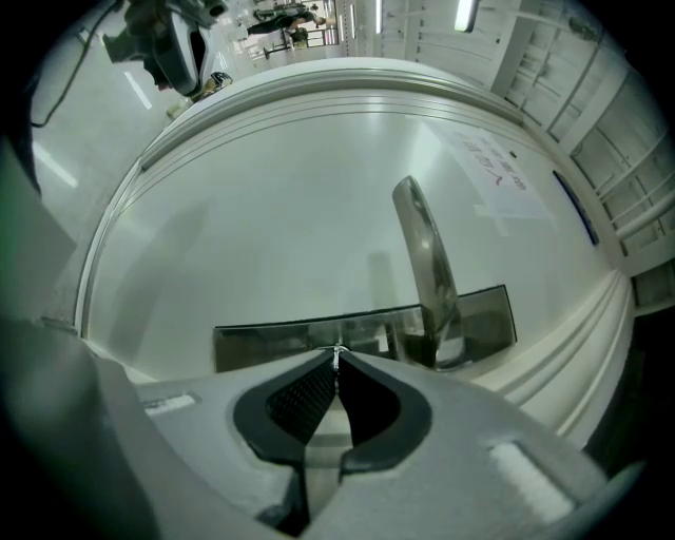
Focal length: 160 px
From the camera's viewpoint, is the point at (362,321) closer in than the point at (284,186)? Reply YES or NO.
YES.
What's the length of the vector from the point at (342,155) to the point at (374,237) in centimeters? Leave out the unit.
16.0
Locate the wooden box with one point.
Not visible.
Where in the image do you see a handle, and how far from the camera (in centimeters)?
(421,253), 9.2 centimetres
